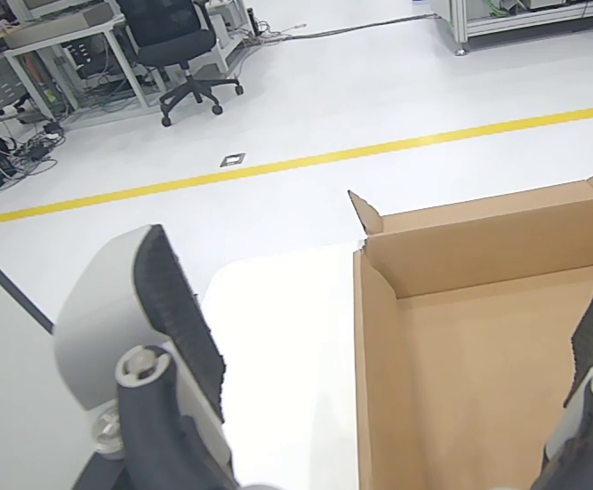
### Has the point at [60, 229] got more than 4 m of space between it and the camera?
No

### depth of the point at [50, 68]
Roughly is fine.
Approximately 3.8 m

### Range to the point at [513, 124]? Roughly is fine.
Approximately 1.9 m

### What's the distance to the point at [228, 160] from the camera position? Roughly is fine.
Approximately 2.5 m

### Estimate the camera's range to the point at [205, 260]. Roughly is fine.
Approximately 1.8 m

